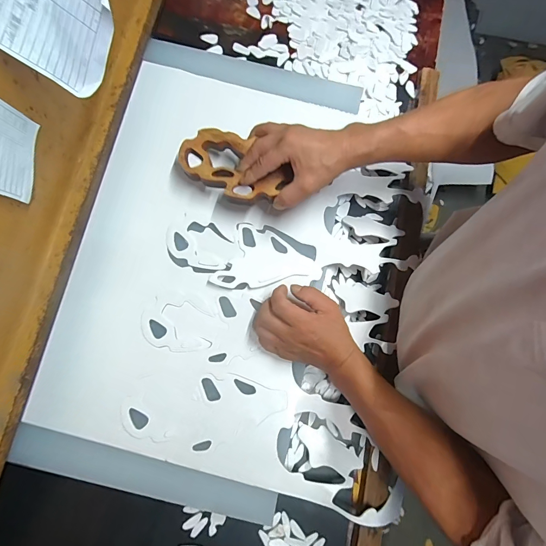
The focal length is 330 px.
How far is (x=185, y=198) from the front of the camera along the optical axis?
21.32 inches

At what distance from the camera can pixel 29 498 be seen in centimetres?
43.4

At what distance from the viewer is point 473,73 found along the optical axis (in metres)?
1.436

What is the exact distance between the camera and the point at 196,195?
0.542 meters

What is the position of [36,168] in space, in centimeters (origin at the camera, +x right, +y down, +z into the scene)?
(-28.1, -12.4, 39.7)

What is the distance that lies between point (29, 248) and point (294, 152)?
0.346 m

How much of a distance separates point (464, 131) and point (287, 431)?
0.448 metres

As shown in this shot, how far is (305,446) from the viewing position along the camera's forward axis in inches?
19.01

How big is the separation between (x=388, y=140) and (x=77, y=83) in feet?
1.109

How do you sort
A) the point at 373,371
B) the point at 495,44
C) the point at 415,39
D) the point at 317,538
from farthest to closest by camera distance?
the point at 495,44
the point at 415,39
the point at 317,538
the point at 373,371

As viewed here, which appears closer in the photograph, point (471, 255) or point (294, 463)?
point (471, 255)

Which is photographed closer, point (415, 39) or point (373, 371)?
point (373, 371)

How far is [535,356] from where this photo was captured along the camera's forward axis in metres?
0.224

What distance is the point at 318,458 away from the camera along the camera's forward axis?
47.6 cm

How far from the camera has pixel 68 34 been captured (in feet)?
0.985

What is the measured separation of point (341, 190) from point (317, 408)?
1.098 ft

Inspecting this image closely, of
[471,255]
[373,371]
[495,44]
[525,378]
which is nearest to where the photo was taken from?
[525,378]

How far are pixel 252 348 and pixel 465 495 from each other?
0.293 m

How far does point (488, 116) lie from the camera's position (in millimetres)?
371

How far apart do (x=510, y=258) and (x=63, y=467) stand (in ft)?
1.881

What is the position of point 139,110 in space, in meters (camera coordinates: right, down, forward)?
(-0.257, -0.312, 0.641)

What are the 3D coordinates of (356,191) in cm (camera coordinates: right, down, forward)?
(13.4, -13.1, 53.8)

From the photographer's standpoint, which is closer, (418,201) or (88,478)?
(88,478)
